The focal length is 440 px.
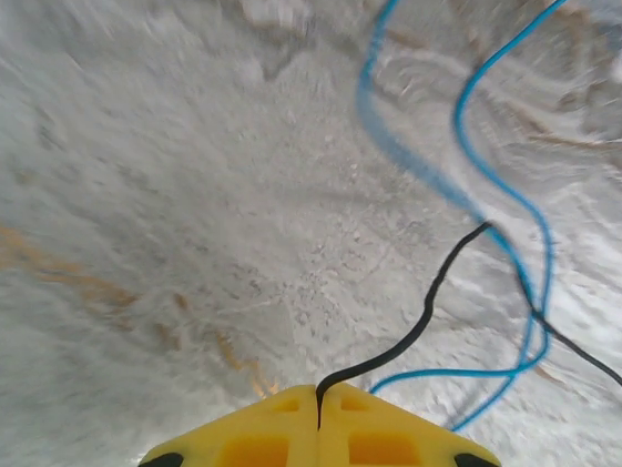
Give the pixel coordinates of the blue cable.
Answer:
[461, 112]

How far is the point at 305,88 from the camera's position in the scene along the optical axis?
0.390 ft

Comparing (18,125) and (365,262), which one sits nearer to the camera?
(18,125)

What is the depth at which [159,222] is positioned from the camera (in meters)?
0.11

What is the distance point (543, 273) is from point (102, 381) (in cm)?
13.8

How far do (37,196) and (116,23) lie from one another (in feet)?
0.15

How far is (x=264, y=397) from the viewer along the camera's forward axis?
0.388 feet

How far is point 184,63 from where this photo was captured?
10.9 cm

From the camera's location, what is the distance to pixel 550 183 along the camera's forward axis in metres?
0.15

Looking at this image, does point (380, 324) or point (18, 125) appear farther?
point (380, 324)

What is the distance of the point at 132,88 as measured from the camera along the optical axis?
4.16 inches

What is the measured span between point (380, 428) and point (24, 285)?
3.38 inches

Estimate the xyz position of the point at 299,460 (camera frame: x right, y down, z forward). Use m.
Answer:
(-0.002, 0.033, 0.061)

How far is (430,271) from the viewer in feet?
0.43

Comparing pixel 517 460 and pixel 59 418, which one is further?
pixel 517 460

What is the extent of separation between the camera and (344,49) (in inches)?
4.80

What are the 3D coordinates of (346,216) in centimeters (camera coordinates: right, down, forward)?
(1.0, -0.5, 12.4)

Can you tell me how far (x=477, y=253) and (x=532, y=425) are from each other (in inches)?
2.57
